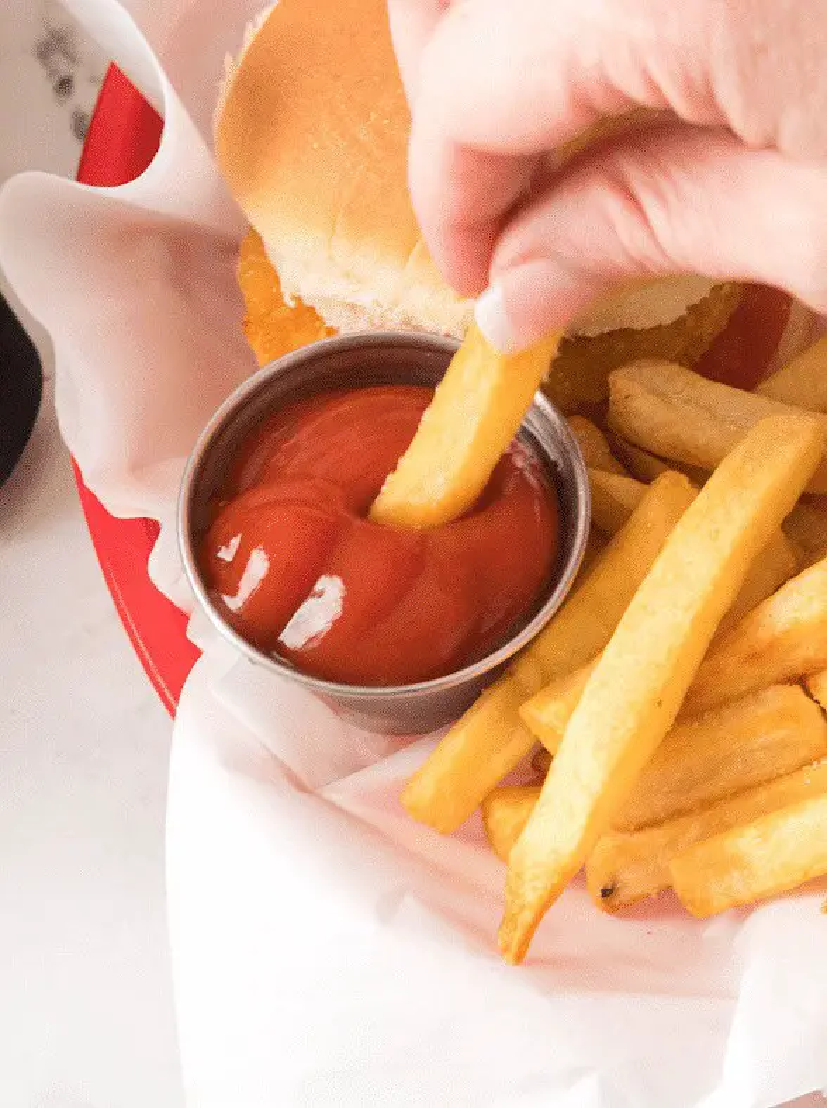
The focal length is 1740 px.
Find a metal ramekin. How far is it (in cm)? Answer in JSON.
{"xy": [356, 374], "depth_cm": 29.6}
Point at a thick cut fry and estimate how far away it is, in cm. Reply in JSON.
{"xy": [653, 661], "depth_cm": 23.5}
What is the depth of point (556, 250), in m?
0.219
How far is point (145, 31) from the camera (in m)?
0.308
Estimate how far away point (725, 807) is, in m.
0.247
